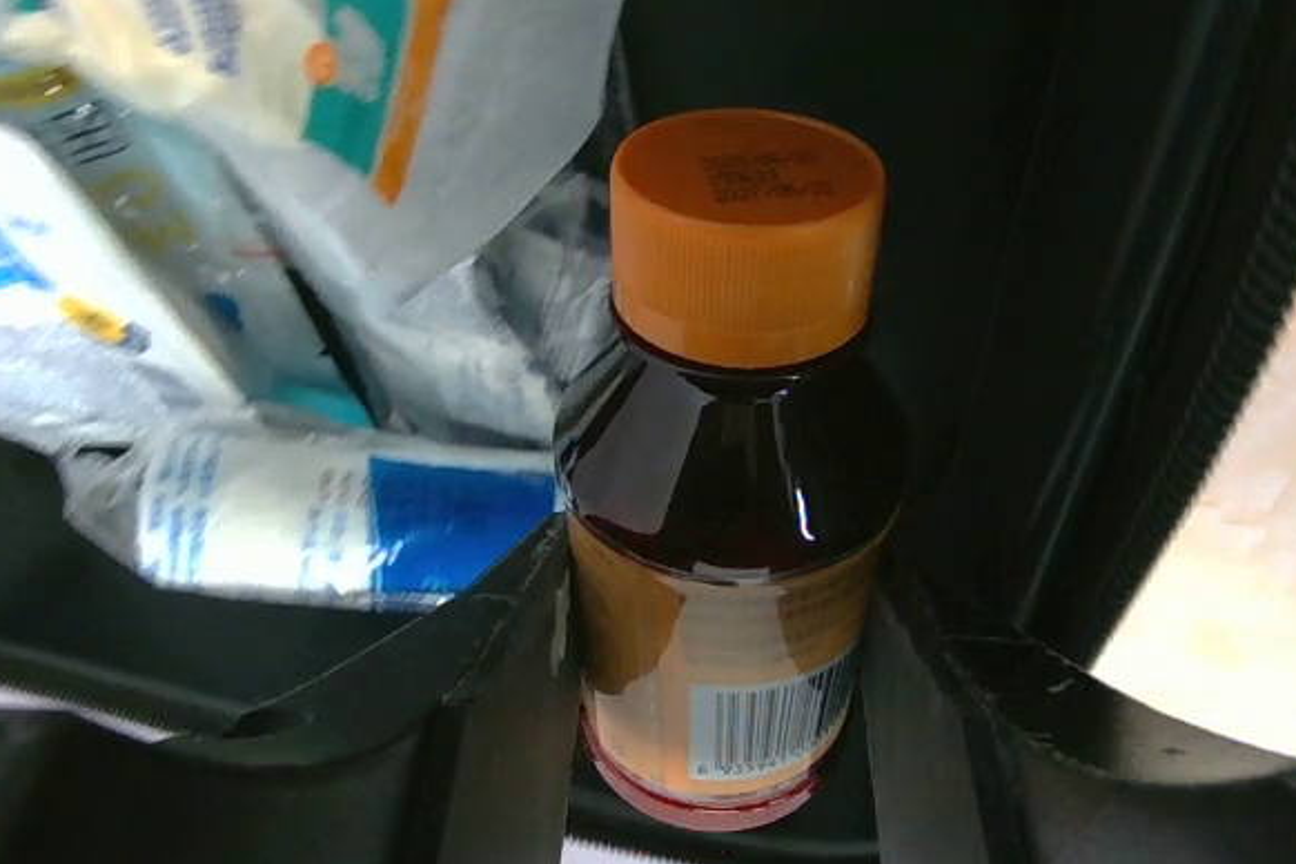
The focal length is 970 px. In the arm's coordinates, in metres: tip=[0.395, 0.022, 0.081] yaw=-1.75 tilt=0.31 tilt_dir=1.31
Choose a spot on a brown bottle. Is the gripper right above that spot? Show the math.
Brown bottle: at (733, 491)
Going straight down, the gripper lands at: (719, 548)
Offset right in the picture ~ 0.008 m
Offset up in the picture ~ 0.041 m
Picture right, in the arm's axes = (cos(yaw), sin(yaw)) = (cos(-1.75), sin(-1.75)) = (-0.178, -0.984)
Picture up, in the arm's axes = (-sin(yaw), cos(yaw)) = (0.984, -0.178)
Move = offset right * picture right + offset up * picture up = 0.008 * (-0.178, -0.984) + 0.041 * (0.984, -0.178) = (0.039, -0.015) m
Target = tip + move = (0.395, 0.022) + (0.039, -0.015) = (0.434, 0.007) m
Distance to move = sqrt(0.039**2 + (-0.015)**2) = 0.042 m
Lined up (within 0.02 m)? 0.042 >= 0.02, so no
